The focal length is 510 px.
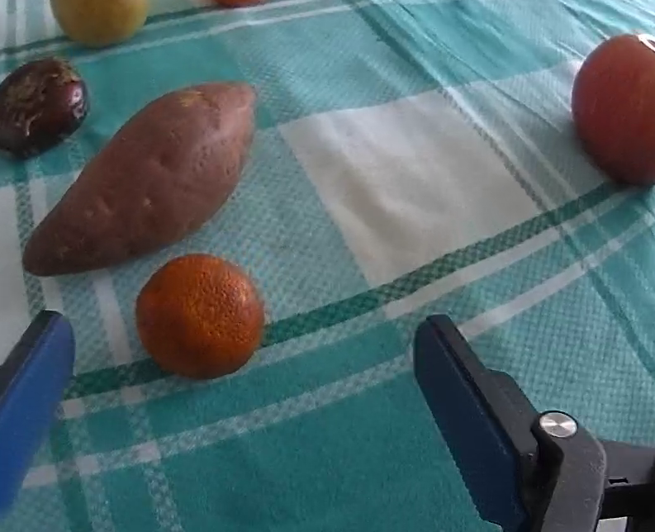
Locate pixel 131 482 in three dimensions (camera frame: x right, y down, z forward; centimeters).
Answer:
(-4.7, 5.7, 11.5)

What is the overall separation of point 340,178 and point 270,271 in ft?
0.151

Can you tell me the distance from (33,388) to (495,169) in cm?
17.6

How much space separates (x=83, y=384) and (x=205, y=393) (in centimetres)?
3.3

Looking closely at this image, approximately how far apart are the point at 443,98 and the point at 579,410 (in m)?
0.142

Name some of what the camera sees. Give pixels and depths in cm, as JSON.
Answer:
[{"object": "sweet potato", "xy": [143, 177], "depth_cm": 12.7}, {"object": "tangerine", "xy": [201, 315], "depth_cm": 11.7}]

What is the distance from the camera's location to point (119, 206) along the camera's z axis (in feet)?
0.407

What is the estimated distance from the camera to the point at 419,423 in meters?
0.135

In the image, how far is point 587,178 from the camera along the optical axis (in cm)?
20.1

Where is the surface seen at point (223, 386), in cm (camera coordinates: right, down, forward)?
(-2.7, 3.3, 13.4)

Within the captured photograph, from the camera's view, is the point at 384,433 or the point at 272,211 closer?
the point at 384,433

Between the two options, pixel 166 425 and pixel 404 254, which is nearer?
pixel 166 425

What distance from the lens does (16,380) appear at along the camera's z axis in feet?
0.263

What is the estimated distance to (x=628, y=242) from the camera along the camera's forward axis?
184mm

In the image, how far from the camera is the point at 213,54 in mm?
210

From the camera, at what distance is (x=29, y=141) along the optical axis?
0.495 ft

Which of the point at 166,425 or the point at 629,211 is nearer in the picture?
the point at 166,425

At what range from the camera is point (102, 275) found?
5.68 inches
